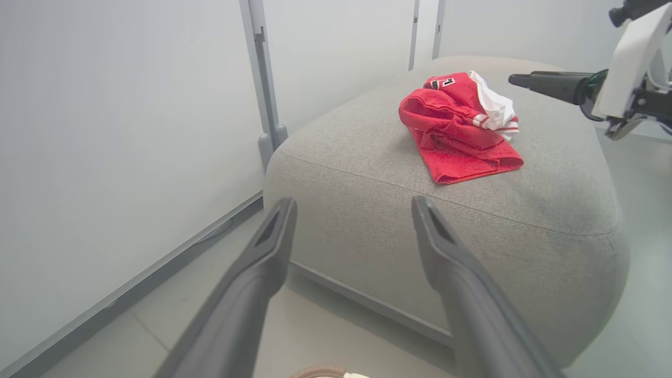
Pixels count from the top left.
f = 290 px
Operator: check: width of the garment < 7 cm? Return JSON.
Robot: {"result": false}
